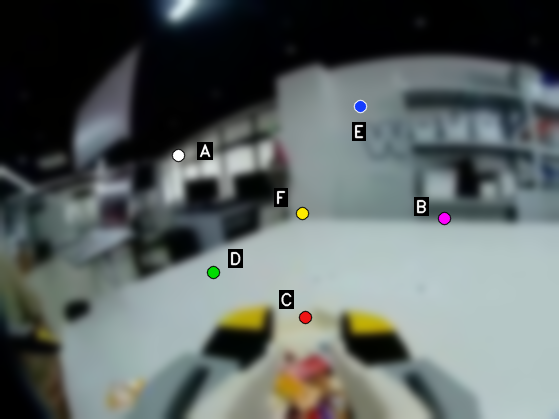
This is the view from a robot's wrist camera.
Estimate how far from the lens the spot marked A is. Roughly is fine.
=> Maybe 5.2 meters.
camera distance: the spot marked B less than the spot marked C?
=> no
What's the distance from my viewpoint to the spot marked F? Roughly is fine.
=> It's 2.8 meters away.
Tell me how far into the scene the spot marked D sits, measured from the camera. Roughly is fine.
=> Somewhere near 0.6 meters.
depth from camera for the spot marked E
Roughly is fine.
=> Looks like 2.3 meters.
